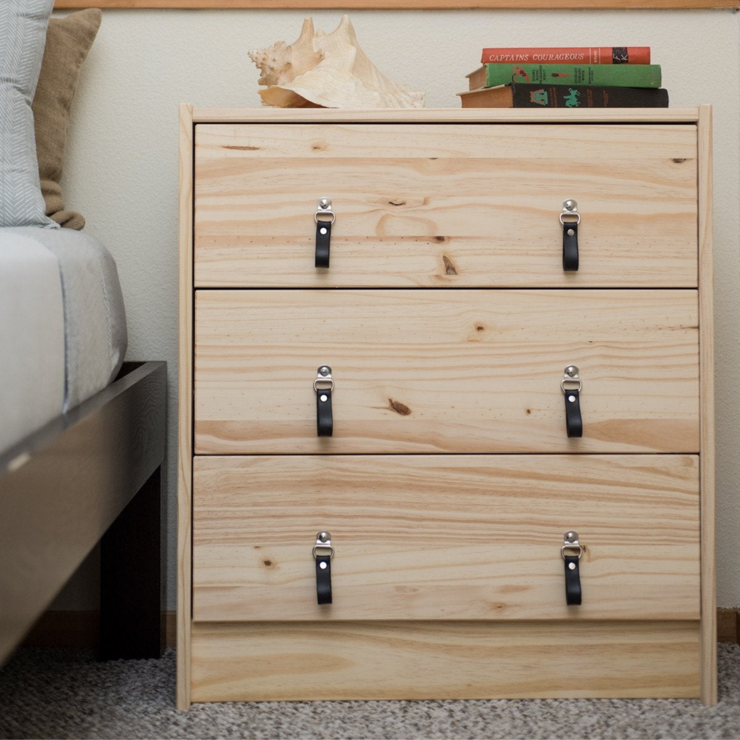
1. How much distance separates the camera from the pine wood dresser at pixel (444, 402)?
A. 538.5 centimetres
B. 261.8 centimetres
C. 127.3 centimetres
C. 127.3 centimetres
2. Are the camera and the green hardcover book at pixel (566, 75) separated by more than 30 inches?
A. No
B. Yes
B. Yes
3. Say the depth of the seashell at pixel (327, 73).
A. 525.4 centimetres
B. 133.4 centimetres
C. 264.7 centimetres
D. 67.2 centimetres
B. 133.4 centimetres
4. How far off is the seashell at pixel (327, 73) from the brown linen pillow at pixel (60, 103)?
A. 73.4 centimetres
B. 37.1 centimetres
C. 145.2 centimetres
B. 37.1 centimetres
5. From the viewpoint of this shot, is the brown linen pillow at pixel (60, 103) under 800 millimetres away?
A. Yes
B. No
B. No
